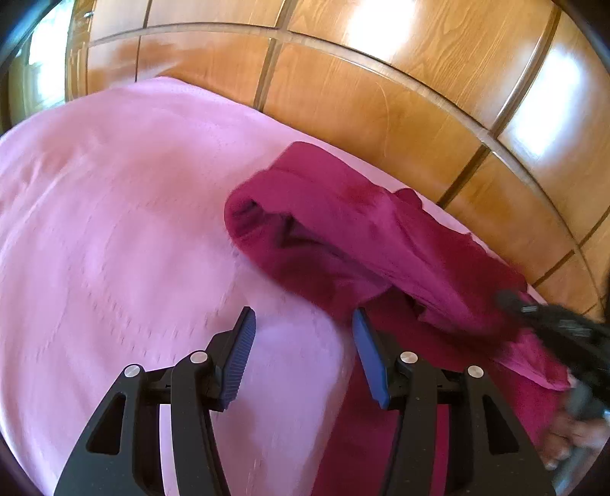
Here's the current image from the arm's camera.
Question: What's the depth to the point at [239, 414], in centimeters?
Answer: 8.8 cm.

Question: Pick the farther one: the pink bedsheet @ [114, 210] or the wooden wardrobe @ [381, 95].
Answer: The wooden wardrobe.

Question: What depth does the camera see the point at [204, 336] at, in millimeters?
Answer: 106 mm.

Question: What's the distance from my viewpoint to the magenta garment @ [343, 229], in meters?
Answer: 0.116 m.

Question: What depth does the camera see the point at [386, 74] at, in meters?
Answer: 0.252 m.

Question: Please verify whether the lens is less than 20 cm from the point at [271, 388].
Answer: Yes.

